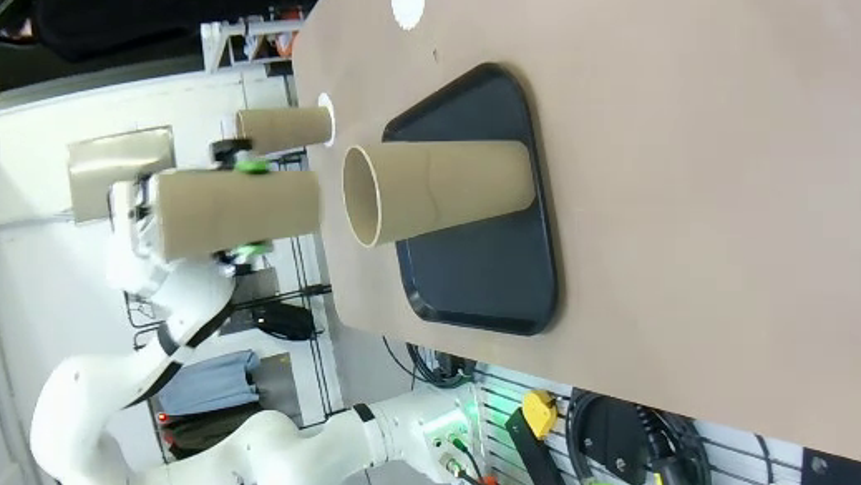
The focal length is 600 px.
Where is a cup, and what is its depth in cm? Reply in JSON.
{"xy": [407, 191], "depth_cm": 45.8}
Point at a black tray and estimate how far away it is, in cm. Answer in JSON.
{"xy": [485, 274], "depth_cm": 64.5}
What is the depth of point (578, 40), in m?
0.424
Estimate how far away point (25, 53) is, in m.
3.651
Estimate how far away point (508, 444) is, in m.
0.968
